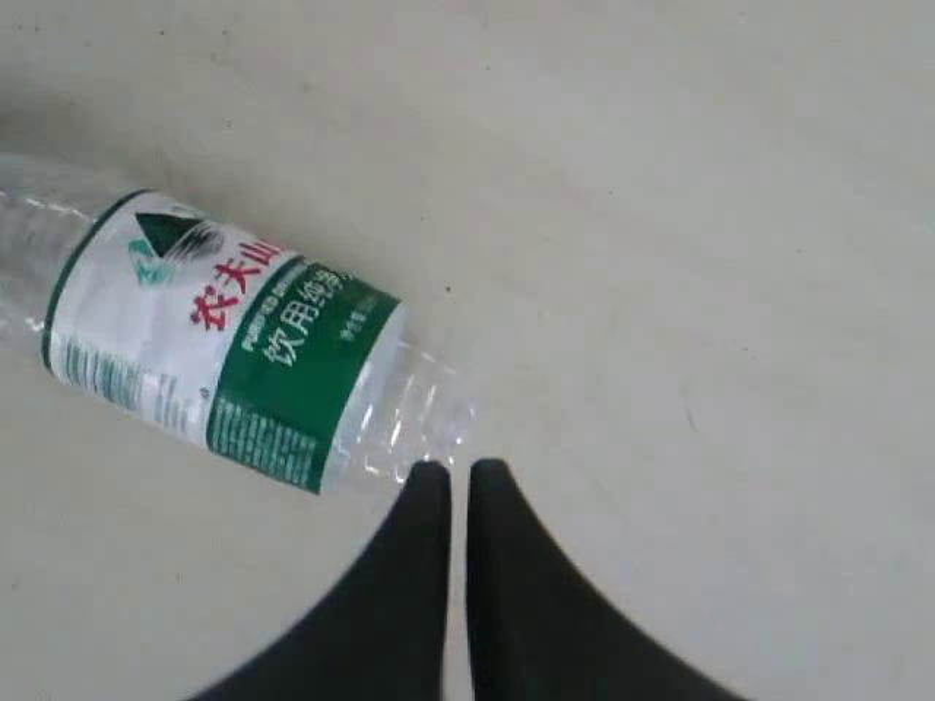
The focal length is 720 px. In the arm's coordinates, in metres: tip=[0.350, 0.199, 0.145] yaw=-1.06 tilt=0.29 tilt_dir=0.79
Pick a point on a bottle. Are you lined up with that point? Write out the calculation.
Bottle: pixel (254, 351)
Going straight down, the gripper lands at: (490, 373)
Error right in the picture: about -0.071 m
Error up in the picture: about 0.012 m
Picture right, in the arm's axes = (cos(yaw), sin(yaw)) = (cos(-1.06), sin(-1.06)) = (0.489, -0.872)
Picture up, in the arm's axes = (-sin(yaw), cos(yaw)) = (0.872, 0.489)
Move = error right * picture right + error up * picture up = -0.071 * (0.489, -0.872) + 0.012 * (0.872, 0.489) = (-0.024, 0.068) m
Target = tip + move = (0.350, 0.199) + (-0.024, 0.068) = (0.326, 0.267) m
Length of the move = sqrt((-0.024)^2 + 0.068^2) = 0.072 m
Lined up (within 0.02 m)? 0.072 >= 0.02, so no
